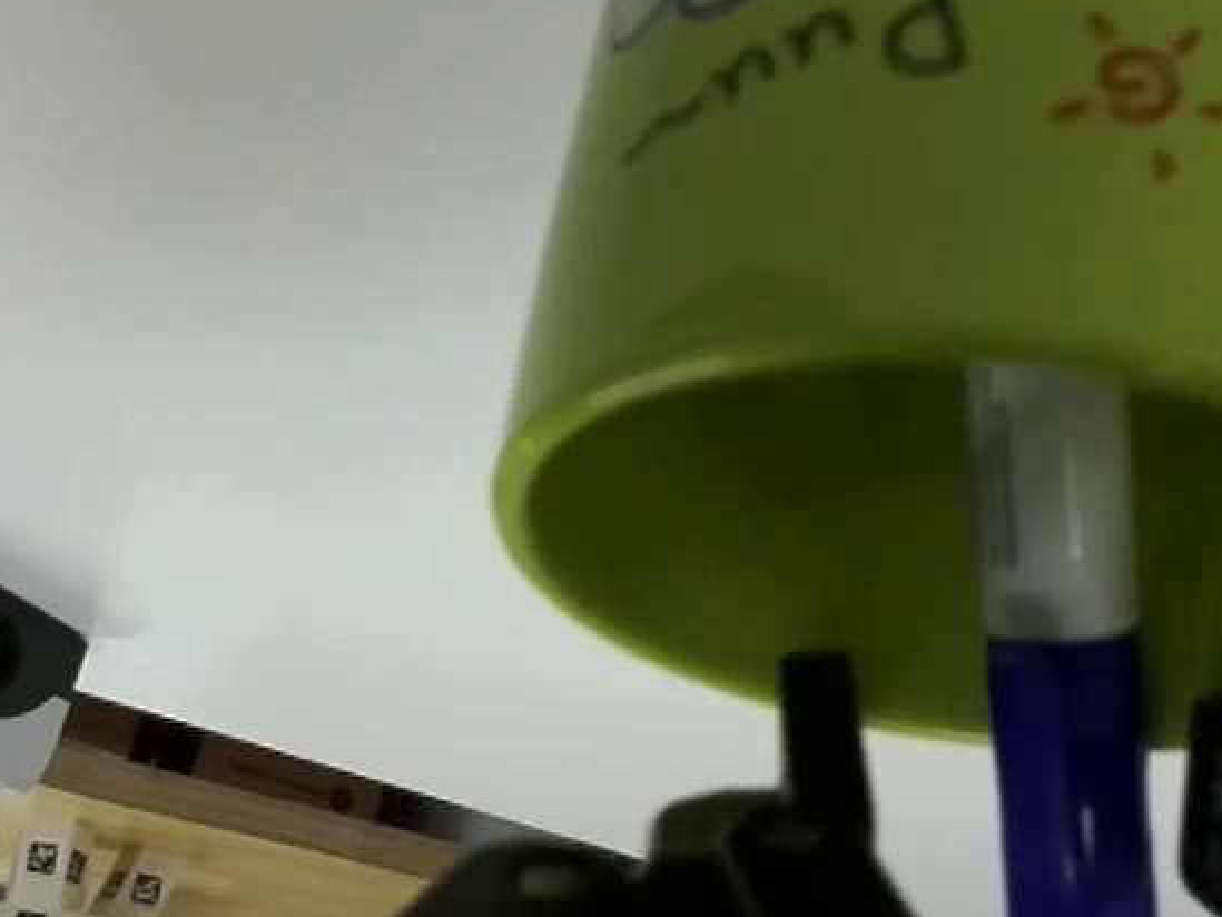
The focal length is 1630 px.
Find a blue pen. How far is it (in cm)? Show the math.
Location: (1040, 410)
Endpoints: (988, 685), (1143, 674)
Apparent span = sqrt((1143 - 988)**2 + (685 - 674)**2) = 155 px
Actual span ~ 1.4 cm
Distance = focal length * actual span / apparent span = 1630 * 1.4 / 155 = 14.7 cm
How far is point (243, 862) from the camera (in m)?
1.215
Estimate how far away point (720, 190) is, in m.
0.110
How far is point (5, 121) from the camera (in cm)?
27.5
